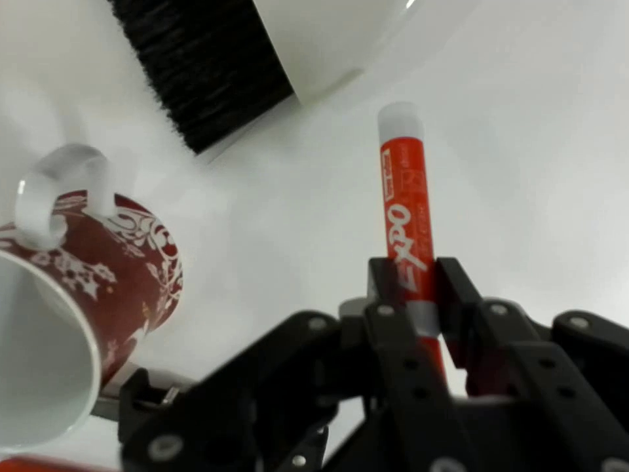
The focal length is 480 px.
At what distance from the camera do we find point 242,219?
0.859ft

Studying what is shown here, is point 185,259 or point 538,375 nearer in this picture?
point 538,375

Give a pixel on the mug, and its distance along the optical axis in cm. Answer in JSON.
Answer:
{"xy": [124, 275], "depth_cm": 21.8}

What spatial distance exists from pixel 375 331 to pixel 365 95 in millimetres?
151

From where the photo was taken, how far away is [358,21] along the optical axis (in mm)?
213

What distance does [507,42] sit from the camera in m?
0.223

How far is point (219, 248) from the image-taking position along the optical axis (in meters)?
0.268

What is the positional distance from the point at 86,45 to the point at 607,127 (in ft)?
0.846

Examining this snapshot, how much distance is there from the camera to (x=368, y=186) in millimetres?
250

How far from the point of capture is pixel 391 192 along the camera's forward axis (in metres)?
0.178

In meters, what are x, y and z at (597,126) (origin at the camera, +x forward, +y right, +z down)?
(0.231, 0.137, -0.053)

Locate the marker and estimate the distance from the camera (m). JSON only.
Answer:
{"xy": [407, 204], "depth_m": 0.173}

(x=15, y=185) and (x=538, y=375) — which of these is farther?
(x=15, y=185)

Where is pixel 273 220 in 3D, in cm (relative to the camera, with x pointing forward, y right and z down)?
(26.0, -2.2, -0.8)

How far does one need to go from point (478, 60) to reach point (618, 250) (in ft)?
0.408

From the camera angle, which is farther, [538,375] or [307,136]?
[307,136]

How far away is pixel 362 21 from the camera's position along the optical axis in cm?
21.3

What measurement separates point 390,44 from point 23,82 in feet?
0.610

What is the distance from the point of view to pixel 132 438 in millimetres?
85
